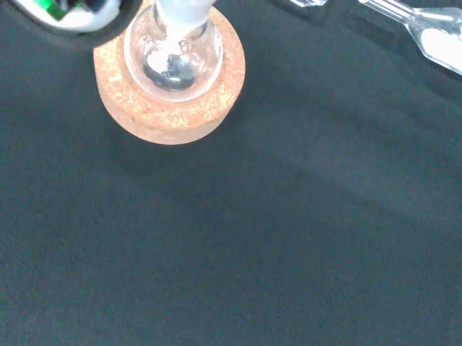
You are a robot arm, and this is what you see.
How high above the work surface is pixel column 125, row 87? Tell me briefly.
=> Its height is 1.2 inches.
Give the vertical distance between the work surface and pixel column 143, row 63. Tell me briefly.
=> It's 1.3 inches up.
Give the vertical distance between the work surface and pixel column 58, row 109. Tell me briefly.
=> Its height is 0.0 inches.
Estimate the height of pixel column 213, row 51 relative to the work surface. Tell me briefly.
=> Its height is 1.5 inches.
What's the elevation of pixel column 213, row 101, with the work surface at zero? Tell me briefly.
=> Its height is 1.2 inches.
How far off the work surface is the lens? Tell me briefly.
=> It's 9.5 inches up.
